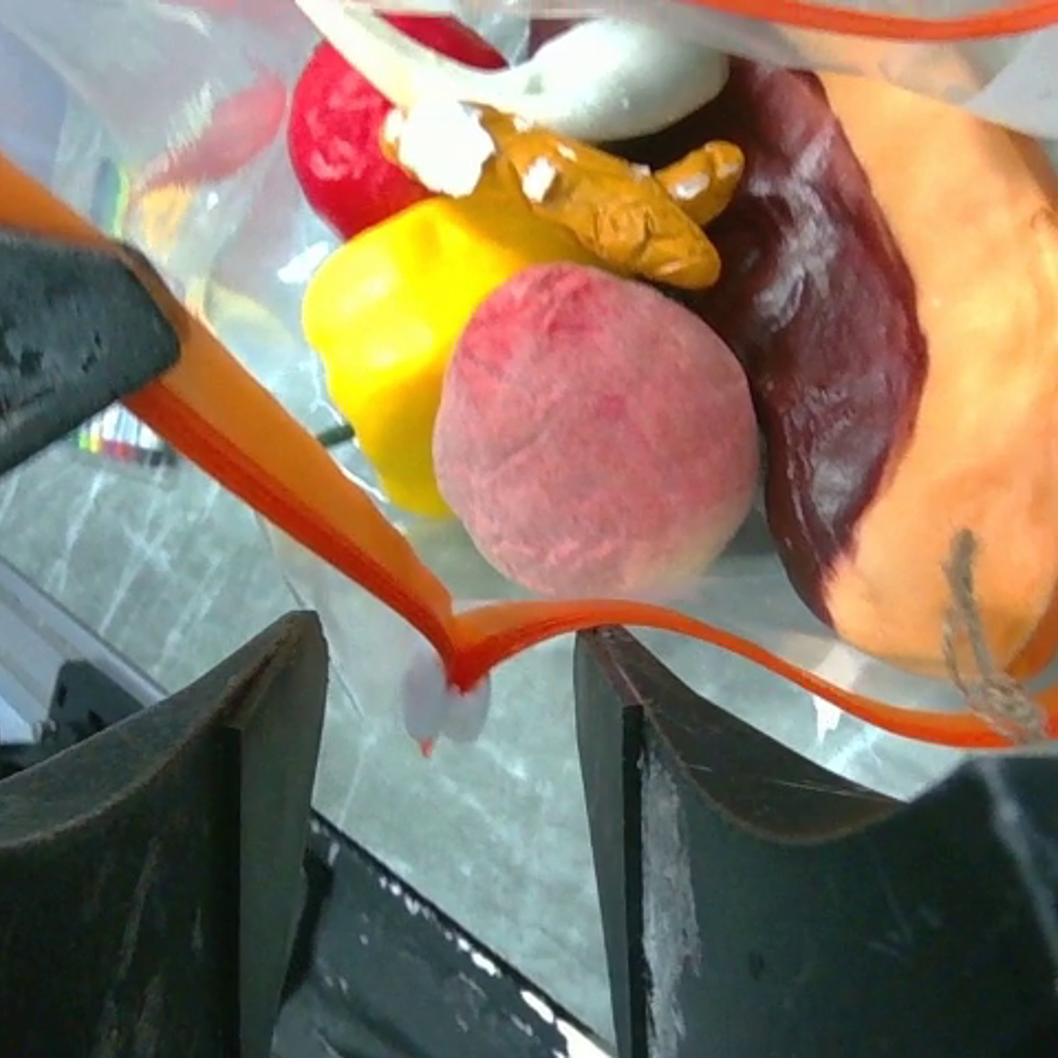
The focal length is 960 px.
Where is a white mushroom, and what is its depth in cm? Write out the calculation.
Location: (620, 78)
Opposite edges: (349, 63), (721, 87)
Span in the image = sqrt((721 - 349)^2 + (87 - 63)^2) = 373 px
True span: about 9.2 cm
Depth = focal length * true span / span in the image = 960 * 9.2 / 373 = 23.7 cm
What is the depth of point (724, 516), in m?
0.200
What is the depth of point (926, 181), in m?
0.183
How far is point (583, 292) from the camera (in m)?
0.195
